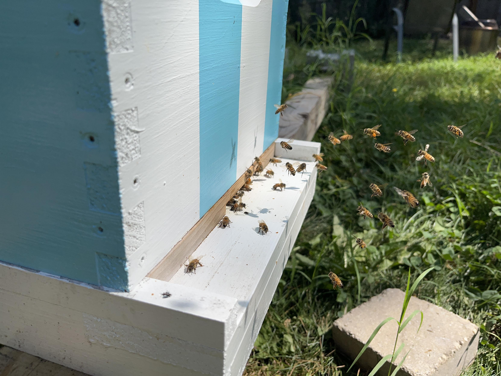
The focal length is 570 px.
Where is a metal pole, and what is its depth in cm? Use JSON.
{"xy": [399, 32], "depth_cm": 424.0}
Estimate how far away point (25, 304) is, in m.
0.983
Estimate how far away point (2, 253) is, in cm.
96.4
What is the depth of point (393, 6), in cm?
421.1
